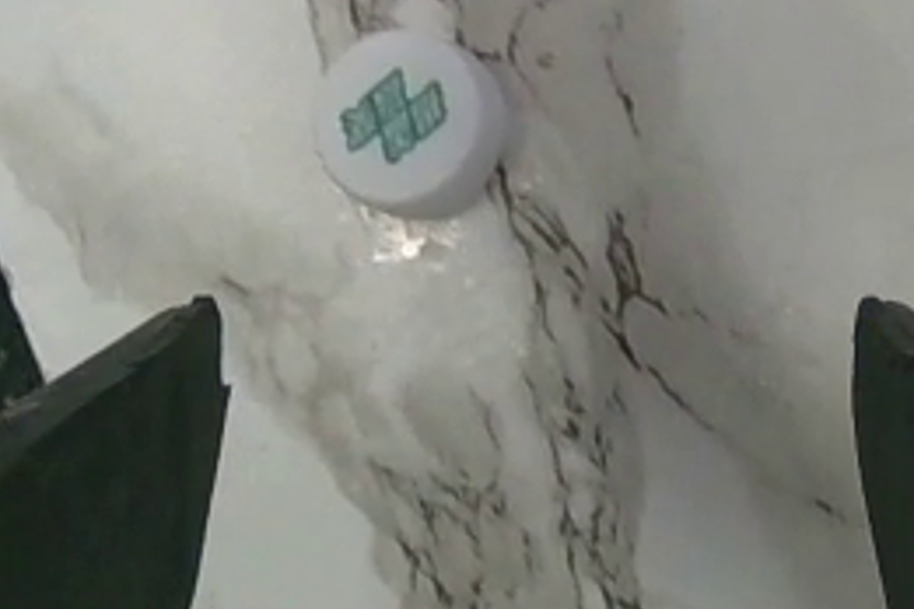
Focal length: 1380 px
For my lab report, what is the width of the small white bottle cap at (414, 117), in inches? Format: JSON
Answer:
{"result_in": 1.2}
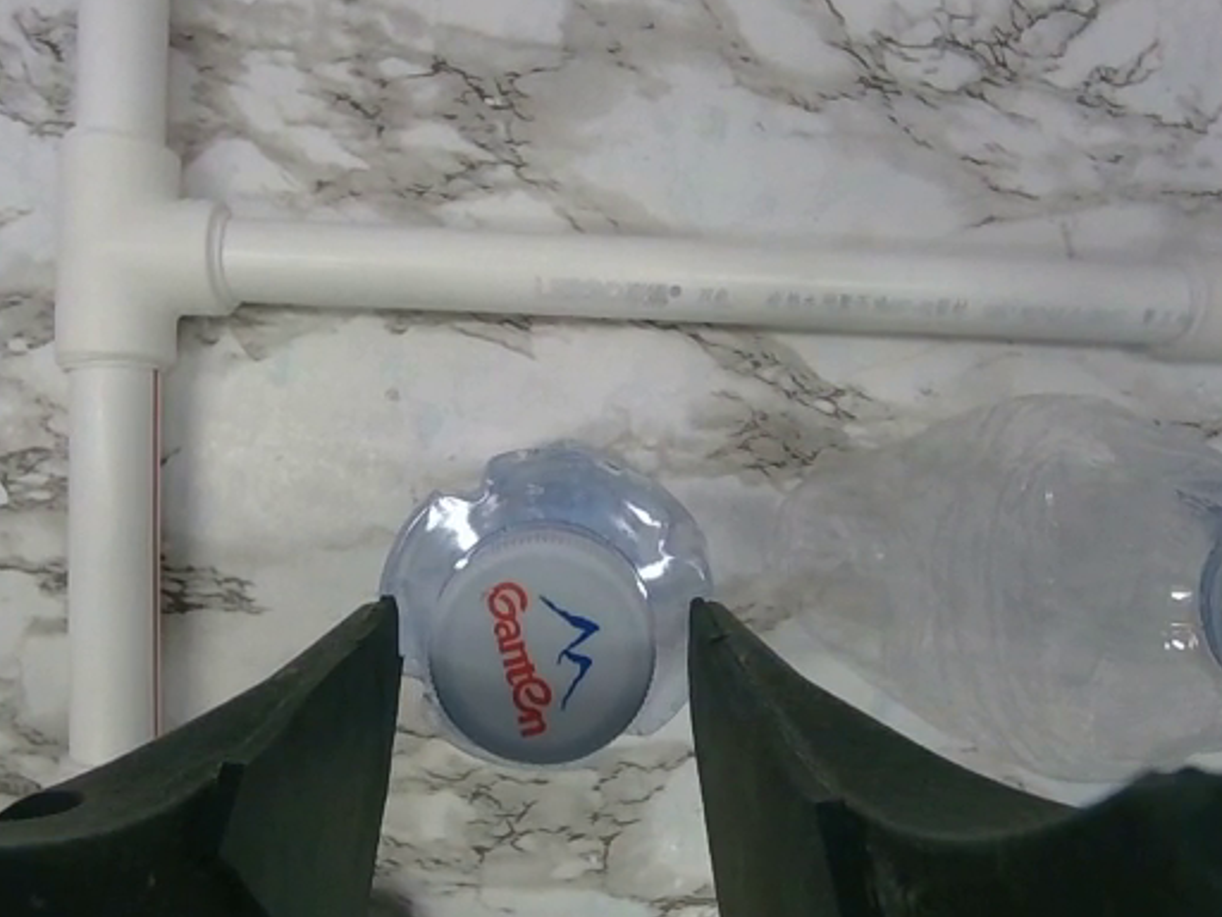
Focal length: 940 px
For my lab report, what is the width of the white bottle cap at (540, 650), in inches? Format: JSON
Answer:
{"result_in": 1.2}
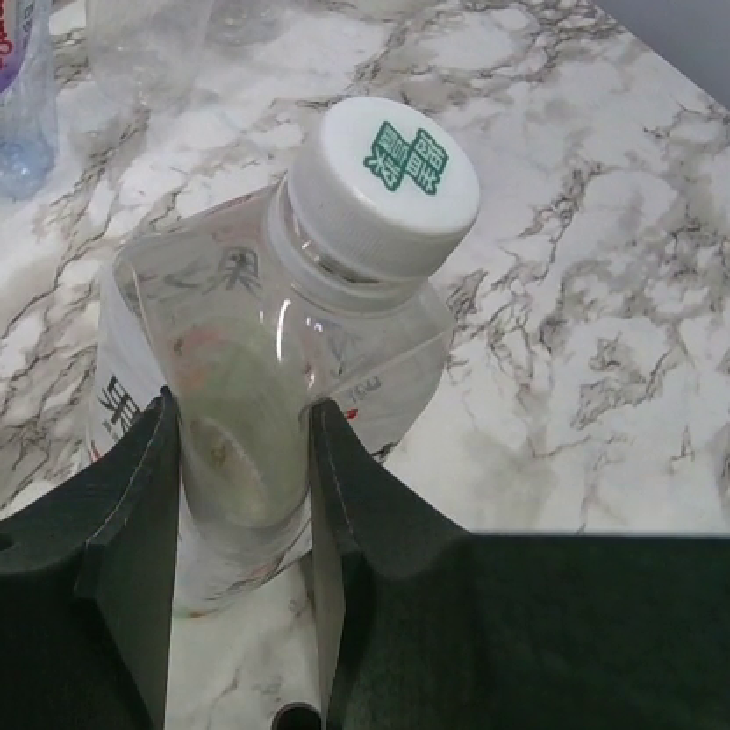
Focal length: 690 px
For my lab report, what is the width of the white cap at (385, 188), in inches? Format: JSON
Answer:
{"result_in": 1.1}
